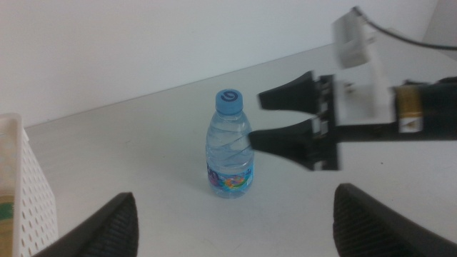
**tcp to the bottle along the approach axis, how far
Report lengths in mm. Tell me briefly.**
Close to 269 millimetres.

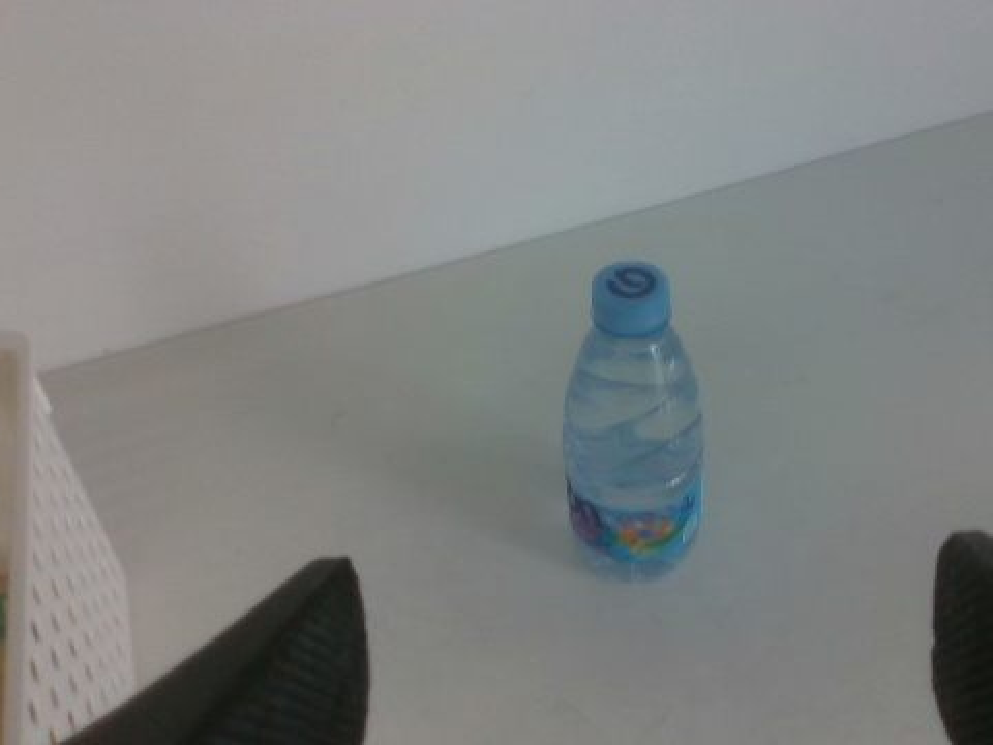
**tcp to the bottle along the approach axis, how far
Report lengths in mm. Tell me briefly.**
Close to 268 millimetres.

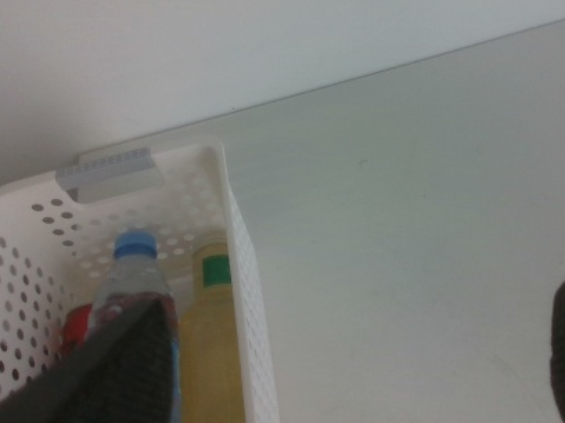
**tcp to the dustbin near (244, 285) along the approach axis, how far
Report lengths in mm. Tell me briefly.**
Close to 266 millimetres.

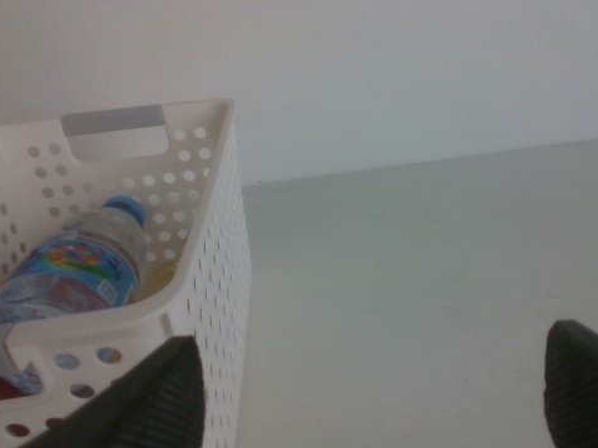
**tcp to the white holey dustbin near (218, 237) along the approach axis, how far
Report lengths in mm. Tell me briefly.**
Close to 183 millimetres.

